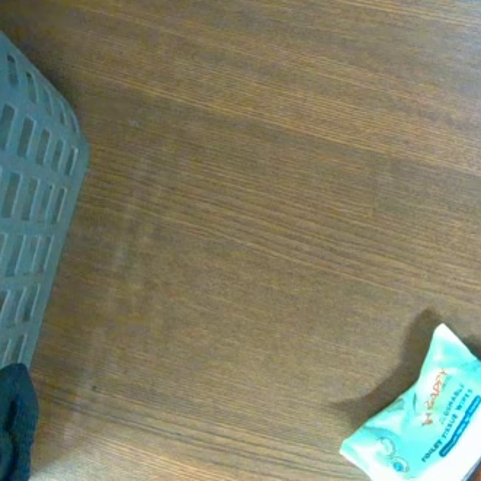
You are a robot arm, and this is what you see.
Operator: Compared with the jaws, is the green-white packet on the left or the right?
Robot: right
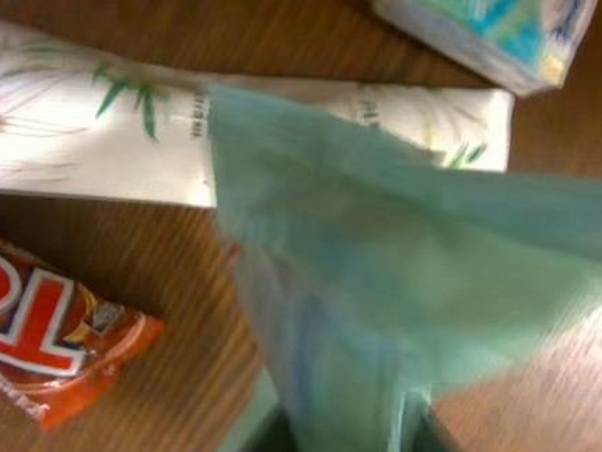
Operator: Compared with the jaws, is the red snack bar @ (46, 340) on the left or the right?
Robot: left
